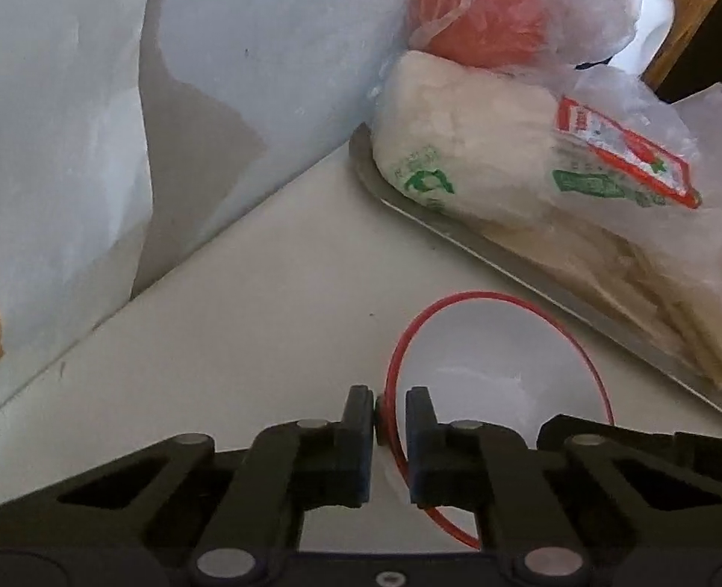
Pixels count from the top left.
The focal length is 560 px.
the spot at (x=138, y=291) distance to camera: 0.20 m
sensor-to-spot at (x=209, y=390) distance: 0.18 m
nearer the camera, the spot at (x=468, y=87) or the spot at (x=224, y=113): the spot at (x=224, y=113)
